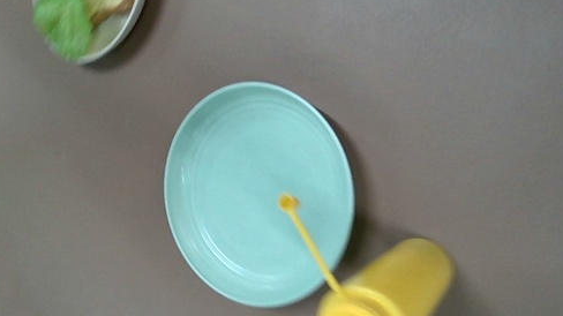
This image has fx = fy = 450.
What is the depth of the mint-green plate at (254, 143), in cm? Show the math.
Real size: about 19.4 cm
Edges: (259, 83), (259, 306)
Size in pixels = 306 - 83 = 223 px
Depth = focal length * real size / size in pixels = 450 * 19.4 / 223 = 39.1 cm
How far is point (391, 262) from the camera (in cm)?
27.7
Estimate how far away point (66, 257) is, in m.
0.588
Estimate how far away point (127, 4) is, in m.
0.474
